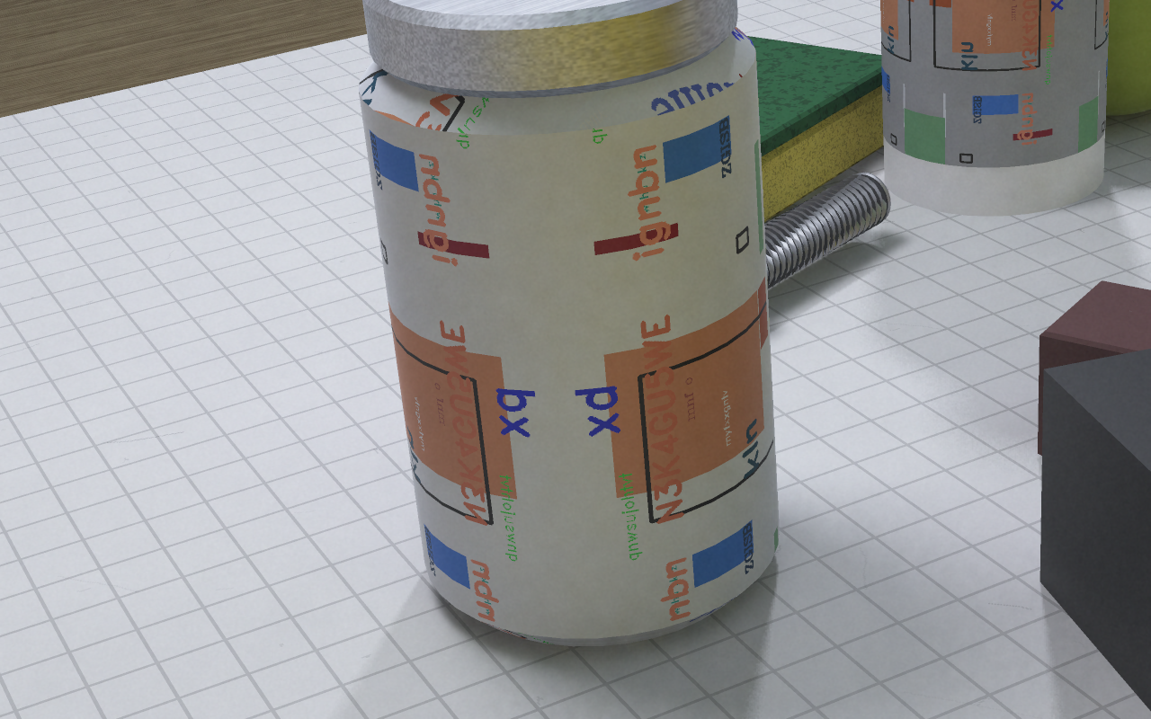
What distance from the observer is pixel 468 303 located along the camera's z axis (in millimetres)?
374

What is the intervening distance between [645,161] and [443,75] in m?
0.039

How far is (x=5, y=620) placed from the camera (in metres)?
0.437

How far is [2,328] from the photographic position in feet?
1.888

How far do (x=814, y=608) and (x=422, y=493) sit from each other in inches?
3.27

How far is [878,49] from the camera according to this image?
72.9 centimetres

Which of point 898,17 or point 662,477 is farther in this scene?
point 898,17

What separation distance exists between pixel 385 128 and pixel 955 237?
9.77 inches

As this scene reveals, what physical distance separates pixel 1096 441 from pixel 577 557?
10.0cm

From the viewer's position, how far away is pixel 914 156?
59.1cm

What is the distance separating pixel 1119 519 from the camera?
372mm

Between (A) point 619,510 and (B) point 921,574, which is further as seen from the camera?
(B) point 921,574

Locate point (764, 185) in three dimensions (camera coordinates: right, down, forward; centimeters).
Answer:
(5.5, -5.0, 58.9)

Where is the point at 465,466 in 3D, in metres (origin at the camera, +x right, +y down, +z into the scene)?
(-0.021, 0.021, 0.393)

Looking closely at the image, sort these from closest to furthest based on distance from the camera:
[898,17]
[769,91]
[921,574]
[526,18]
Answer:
[526,18] → [921,574] → [898,17] → [769,91]

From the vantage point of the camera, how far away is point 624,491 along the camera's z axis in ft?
1.268

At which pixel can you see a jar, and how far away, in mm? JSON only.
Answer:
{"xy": [577, 306], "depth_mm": 369}

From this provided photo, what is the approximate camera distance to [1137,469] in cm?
36.1
